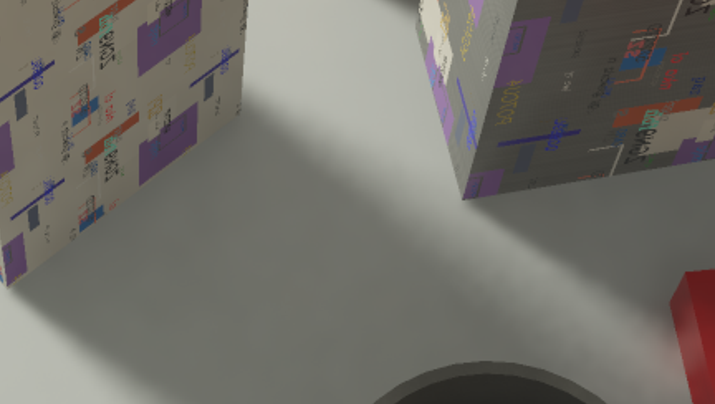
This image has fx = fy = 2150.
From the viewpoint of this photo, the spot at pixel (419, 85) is 61.4 cm away.
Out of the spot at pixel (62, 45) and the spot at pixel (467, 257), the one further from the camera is the spot at pixel (467, 257).
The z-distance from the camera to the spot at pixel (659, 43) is 53.9 cm.
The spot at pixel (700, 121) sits 58.6 cm from the camera.
